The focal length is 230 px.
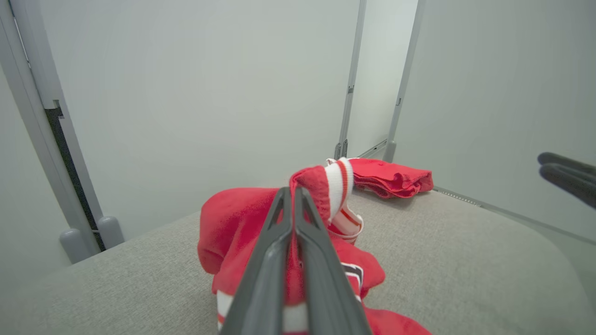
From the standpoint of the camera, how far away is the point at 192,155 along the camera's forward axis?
627 mm

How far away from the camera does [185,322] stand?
7.34 inches

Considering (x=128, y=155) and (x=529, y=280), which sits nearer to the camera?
(x=529, y=280)

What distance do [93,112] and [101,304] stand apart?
418mm

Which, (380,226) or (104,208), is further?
(104,208)

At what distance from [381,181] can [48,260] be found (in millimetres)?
698

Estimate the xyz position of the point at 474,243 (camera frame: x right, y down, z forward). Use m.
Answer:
(0.273, 0.102, 0.344)

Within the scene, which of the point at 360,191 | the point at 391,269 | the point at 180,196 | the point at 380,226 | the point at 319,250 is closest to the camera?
the point at 319,250

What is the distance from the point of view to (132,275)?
0.226 metres

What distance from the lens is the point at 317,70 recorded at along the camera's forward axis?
85.3 centimetres

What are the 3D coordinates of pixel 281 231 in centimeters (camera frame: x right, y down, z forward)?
(-0.6, 1.8, 7.5)

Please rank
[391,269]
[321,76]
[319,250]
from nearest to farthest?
1. [319,250]
2. [391,269]
3. [321,76]

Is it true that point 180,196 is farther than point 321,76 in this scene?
No

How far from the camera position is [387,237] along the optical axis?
0.325 meters

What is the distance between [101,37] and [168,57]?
12.5cm

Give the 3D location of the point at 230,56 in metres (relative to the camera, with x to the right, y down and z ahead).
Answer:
(-0.183, -0.325, 0.606)

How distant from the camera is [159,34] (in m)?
0.472

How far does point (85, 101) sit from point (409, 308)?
62.6 cm

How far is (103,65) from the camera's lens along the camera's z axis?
424 mm

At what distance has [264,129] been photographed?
30.78 inches

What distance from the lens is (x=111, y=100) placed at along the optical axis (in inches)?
17.84

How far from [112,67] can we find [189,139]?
22.1cm

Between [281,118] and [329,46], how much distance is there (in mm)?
338
